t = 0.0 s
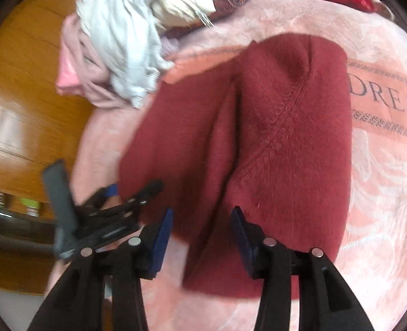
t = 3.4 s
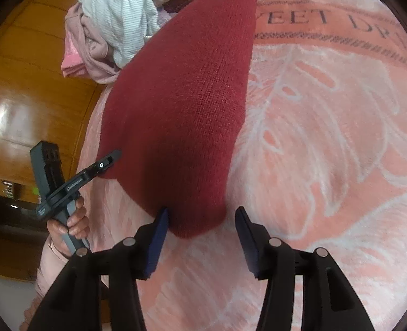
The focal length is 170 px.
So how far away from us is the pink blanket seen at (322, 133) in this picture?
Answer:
roughly 10.5 centimetres
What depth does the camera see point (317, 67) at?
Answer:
roughly 10.9 centimetres
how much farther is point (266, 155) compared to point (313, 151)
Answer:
roughly 2.2 centimetres
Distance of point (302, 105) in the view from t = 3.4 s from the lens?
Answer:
roughly 11.7 centimetres
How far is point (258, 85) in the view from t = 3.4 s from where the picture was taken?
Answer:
roughly 14.7 centimetres
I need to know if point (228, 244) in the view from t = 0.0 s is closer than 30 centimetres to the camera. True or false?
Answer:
true
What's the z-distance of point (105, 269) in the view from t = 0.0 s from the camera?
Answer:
roughly 6.0 centimetres
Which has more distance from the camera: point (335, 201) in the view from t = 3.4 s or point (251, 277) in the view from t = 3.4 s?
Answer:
point (251, 277) in the view from t = 3.4 s
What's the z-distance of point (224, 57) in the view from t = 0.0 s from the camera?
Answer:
roughly 26.7 centimetres
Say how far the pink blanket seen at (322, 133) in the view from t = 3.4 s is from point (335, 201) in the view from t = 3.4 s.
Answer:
roughly 5.2 centimetres
